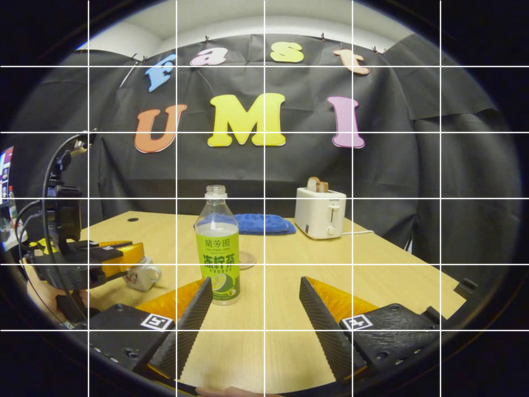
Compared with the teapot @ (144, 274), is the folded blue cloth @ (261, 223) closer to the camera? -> No
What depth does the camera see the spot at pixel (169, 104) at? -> 745 mm
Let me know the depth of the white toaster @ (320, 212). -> 505 mm
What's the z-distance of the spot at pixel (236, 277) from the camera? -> 236 mm
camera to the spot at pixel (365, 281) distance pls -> 279 mm
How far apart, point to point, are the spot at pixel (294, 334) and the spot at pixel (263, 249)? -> 306 mm
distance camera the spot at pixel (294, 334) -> 167 mm
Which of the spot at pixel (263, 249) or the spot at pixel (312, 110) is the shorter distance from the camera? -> The spot at pixel (263, 249)
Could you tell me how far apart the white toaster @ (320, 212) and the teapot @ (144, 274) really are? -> 474 mm
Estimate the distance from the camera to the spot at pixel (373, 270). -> 317 mm
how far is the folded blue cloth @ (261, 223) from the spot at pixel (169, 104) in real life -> 868 mm
